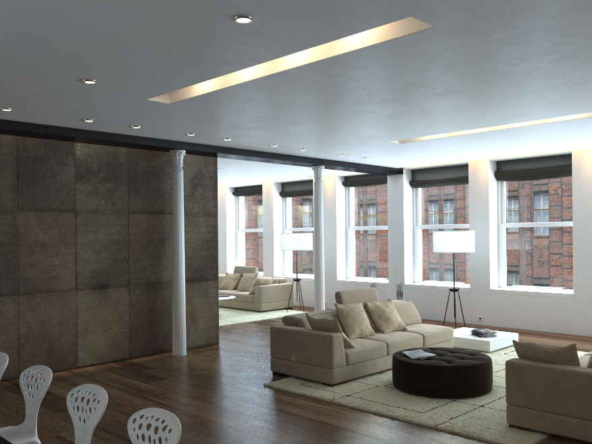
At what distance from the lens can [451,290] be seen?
10240 mm

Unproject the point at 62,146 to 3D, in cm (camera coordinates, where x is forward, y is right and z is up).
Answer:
(755, -295, 95)

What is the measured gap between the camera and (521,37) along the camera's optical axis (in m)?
4.08

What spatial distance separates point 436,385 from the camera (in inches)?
236

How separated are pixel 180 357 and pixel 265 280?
5.01 metres

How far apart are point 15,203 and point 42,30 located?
3.87 metres

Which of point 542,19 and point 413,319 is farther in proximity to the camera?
point 413,319

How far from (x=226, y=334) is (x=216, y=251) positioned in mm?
1754

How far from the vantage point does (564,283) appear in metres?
10.2

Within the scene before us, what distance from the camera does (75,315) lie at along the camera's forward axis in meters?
7.61

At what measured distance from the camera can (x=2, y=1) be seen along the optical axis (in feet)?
11.0

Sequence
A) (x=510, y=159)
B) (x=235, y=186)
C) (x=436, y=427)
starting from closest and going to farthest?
(x=436, y=427), (x=510, y=159), (x=235, y=186)

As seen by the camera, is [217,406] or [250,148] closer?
[217,406]

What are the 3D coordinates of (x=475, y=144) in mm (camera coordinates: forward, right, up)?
(8970, 2673, 1147)

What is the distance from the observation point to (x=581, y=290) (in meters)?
9.69

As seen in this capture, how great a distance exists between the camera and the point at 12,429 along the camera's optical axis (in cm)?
386

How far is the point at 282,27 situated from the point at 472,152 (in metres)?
6.66

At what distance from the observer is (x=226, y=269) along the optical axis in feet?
52.8

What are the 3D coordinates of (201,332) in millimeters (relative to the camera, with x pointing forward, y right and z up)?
(9011, -1423, -1663)

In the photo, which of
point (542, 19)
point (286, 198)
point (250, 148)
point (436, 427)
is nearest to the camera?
point (542, 19)

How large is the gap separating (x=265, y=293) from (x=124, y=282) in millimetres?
5240

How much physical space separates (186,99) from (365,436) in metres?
3.48

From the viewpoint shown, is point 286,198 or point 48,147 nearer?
point 48,147
